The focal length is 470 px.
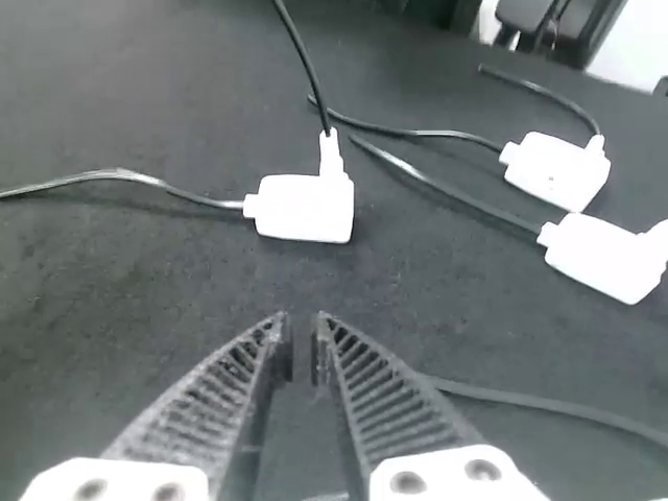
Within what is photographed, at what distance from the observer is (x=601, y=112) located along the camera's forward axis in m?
0.314

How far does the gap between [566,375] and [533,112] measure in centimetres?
18.0

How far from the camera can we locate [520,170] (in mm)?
268

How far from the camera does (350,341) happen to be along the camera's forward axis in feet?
0.374

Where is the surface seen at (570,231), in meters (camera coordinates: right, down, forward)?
(0.121, -0.006, 0.237)

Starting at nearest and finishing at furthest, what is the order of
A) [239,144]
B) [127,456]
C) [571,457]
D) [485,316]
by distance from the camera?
[127,456] < [571,457] < [485,316] < [239,144]

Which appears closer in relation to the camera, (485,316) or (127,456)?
(127,456)

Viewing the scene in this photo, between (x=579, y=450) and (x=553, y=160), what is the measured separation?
148mm

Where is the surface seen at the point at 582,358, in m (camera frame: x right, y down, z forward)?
(0.112, 0.051, 0.210)

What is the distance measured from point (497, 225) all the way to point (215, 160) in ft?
0.521

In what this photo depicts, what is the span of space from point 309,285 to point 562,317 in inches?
4.67

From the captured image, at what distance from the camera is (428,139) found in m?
0.290

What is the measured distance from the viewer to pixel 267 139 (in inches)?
11.05

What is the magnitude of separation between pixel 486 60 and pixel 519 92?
3.9 cm

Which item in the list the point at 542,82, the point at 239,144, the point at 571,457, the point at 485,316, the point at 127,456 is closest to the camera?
the point at 127,456

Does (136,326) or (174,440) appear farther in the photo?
(136,326)

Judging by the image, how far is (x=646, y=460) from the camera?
0.186 meters

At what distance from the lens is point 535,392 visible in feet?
0.654

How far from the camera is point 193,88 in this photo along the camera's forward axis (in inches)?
11.99

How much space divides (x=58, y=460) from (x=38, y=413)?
2.1 centimetres

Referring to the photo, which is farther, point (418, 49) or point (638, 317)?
point (418, 49)

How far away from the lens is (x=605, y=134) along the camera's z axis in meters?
0.301

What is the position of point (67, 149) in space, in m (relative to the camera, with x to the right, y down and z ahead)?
(-0.145, -0.052, 0.266)
